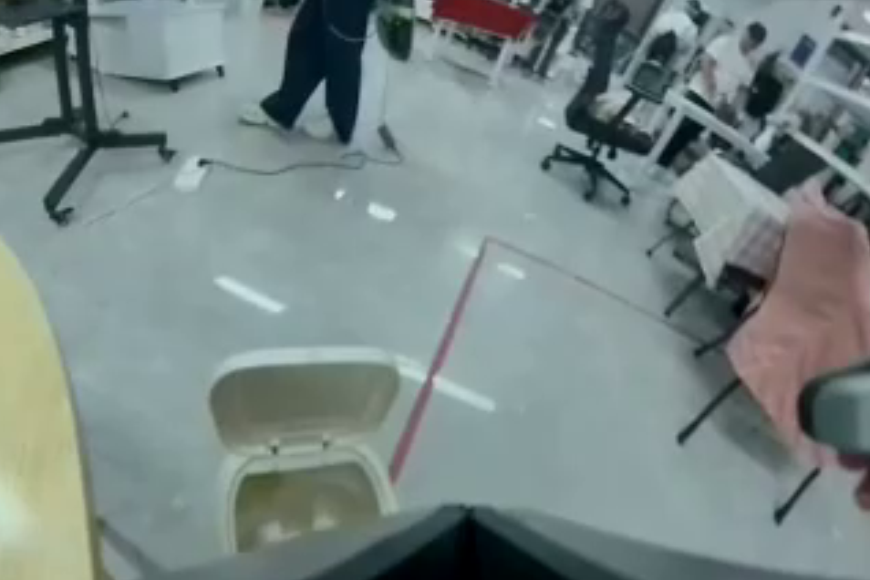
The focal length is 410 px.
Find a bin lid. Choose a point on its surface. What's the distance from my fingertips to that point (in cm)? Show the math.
Where the fingertips would meet: pixel (487, 491), depth ~ 11.0 cm
Bin lid: pixel (269, 398), depth ~ 36.0 cm
Ahead = object depth - fingertip depth = 36.0 - 11.0 = 25.0 cm
Right of the fingertips ~ -18.5 cm
Down from the fingertips ~ 3.7 cm
Straight-line distance = sqrt(ahead**2 + right**2 + down**2) = sqrt(25.0**2 + (-18.5)**2 + 3.7**2) = 31.3 cm
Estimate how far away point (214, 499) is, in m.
0.729
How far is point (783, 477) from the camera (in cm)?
134.7
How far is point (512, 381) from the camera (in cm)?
124.1
